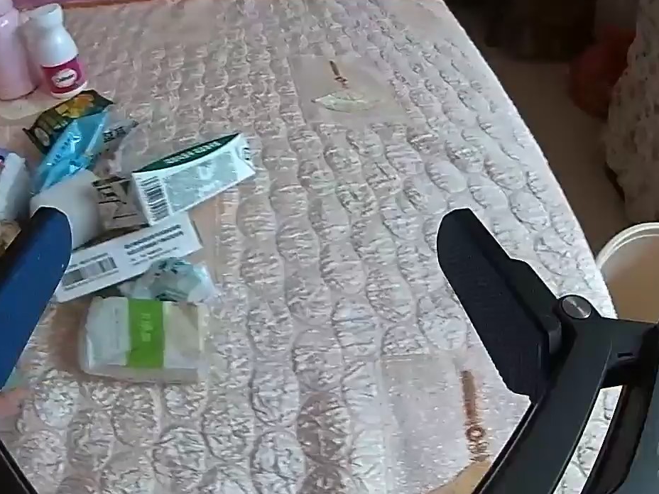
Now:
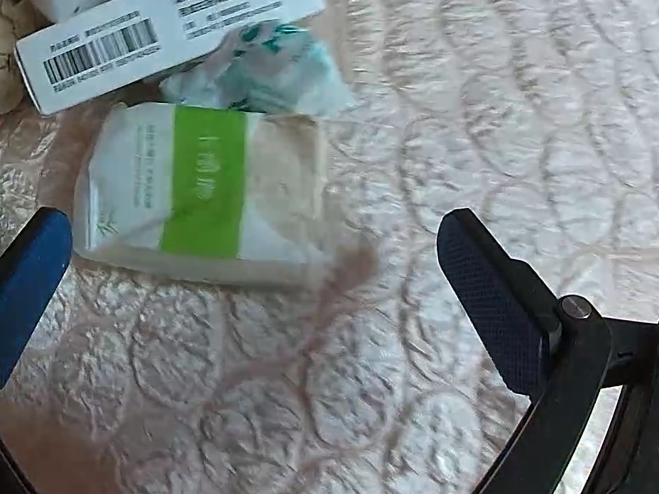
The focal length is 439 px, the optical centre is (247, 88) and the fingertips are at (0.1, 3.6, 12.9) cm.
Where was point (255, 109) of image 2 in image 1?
[168, 299]
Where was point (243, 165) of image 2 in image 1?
[163, 326]
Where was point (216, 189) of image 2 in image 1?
[151, 338]
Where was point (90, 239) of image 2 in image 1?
[88, 364]
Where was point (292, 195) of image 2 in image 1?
[188, 339]
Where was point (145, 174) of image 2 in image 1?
[115, 332]
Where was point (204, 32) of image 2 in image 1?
[140, 262]
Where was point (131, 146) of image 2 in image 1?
[107, 319]
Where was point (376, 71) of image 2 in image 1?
[235, 274]
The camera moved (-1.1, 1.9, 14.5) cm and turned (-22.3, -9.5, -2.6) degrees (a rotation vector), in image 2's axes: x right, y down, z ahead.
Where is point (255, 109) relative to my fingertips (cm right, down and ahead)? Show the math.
Match in image 1: (168, 299)
Lens distortion: too large to triangulate
Depth by eye ~ 13.6 cm
Right of the camera = (x - centre x) * depth / focal length = (255 - 247) * 13.6 / 439 = 0.2 cm
Down from the camera = (y - centre y) * depth / focal length = (109 - 88) * 13.6 / 439 = 0.7 cm
Offset = (right, down, depth) - fingertips = (0.2, 0.7, 13.6) - (0.1, 3.6, 12.9) = (0.1, -2.9, 0.7) cm
Between the fingers? no
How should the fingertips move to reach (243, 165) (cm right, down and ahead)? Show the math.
Match in image 1: (163, 326)
Lens distortion: too large to triangulate
Depth by eye ~ 12.6 cm
Right of the camera = (x - centre x) * depth / focal length = (243 - 247) * 12.6 / 439 = -0.1 cm
Down from the camera = (y - centre y) * depth / focal length = (165 - 88) * 12.6 / 439 = 2.2 cm
Offset = (right, down, depth) - fingertips = (-0.1, 2.2, 12.6) - (0.1, 3.6, 12.9) = (-0.2, -1.4, -0.3) cm
Between the fingers? maybe
